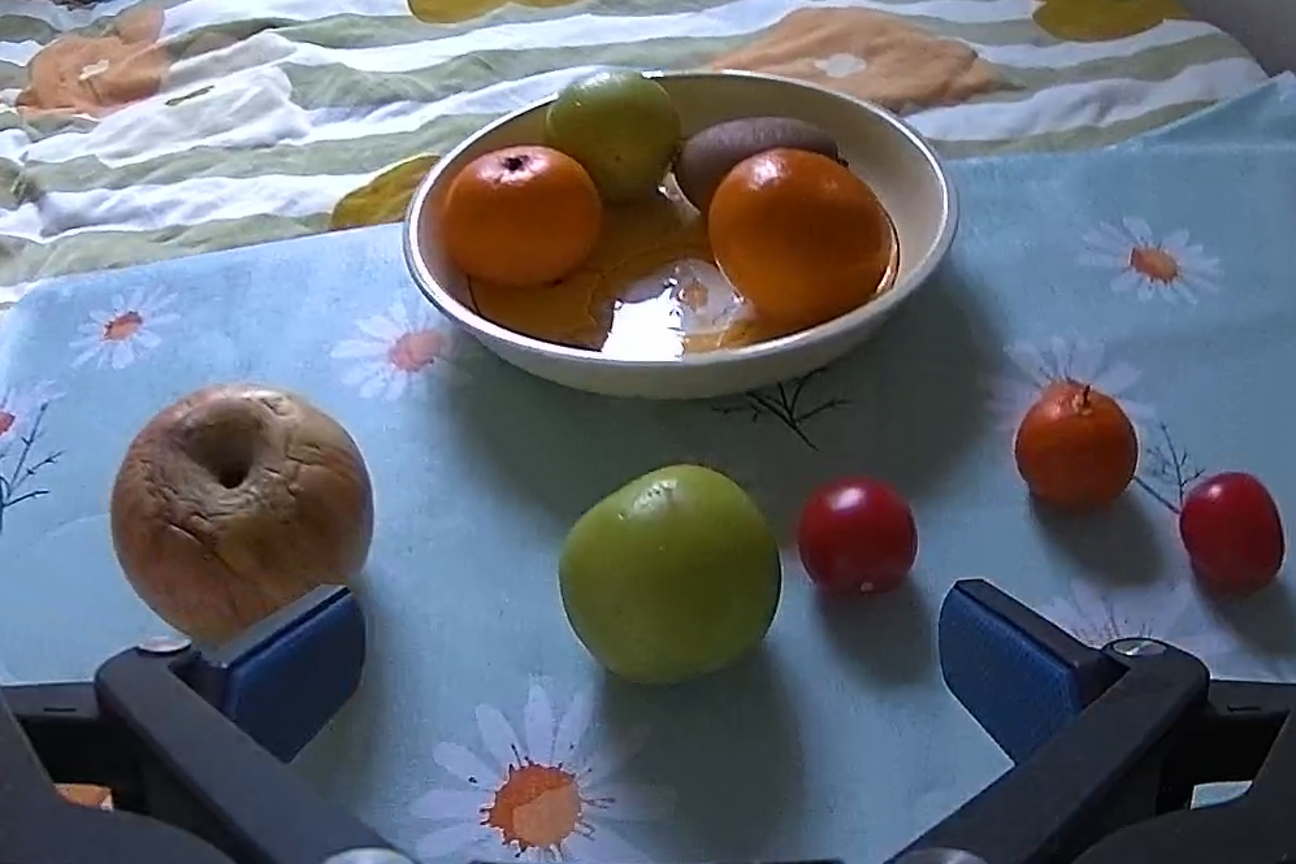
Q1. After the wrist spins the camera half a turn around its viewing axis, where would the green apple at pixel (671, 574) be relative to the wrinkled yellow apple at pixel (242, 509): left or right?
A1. left

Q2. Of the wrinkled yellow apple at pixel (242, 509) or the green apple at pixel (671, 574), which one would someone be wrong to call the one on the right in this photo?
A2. the wrinkled yellow apple

